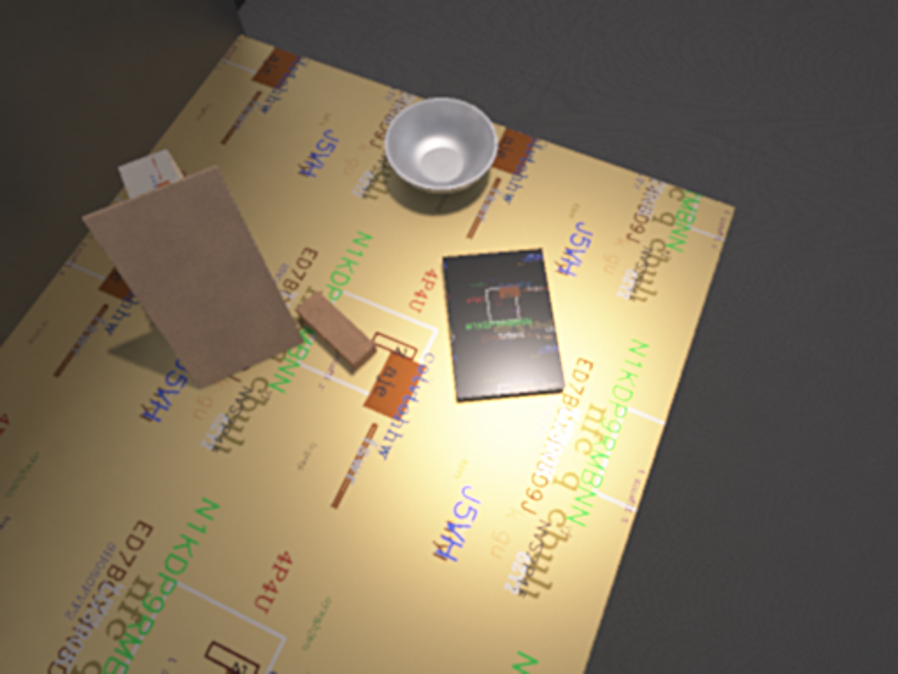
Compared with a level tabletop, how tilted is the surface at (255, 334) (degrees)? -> 62
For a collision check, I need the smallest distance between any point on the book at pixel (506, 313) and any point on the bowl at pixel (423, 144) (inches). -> 3
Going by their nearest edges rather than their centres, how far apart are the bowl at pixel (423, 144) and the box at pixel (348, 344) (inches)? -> 7
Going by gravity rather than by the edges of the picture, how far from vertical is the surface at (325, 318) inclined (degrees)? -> 89
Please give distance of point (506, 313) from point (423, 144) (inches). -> 11
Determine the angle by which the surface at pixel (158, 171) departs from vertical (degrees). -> 90
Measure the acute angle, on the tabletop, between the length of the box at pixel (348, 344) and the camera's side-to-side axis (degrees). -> 44
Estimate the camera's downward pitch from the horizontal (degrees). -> 67
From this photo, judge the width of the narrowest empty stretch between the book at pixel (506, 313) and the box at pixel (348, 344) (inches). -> 4
